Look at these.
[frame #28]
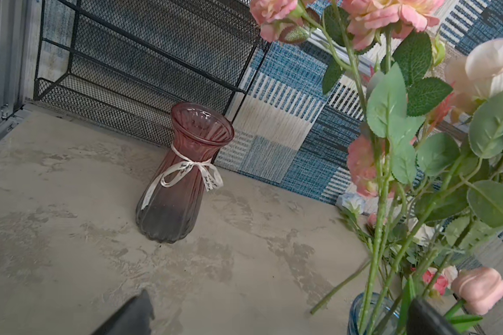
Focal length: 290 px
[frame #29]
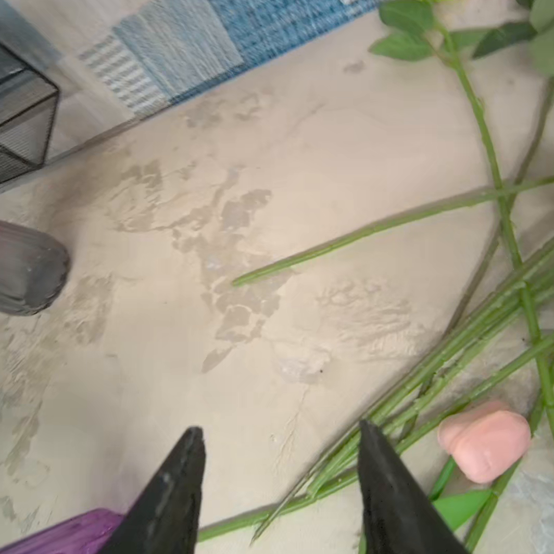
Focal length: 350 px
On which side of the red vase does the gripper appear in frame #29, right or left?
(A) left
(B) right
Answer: B
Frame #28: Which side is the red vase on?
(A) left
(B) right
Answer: A
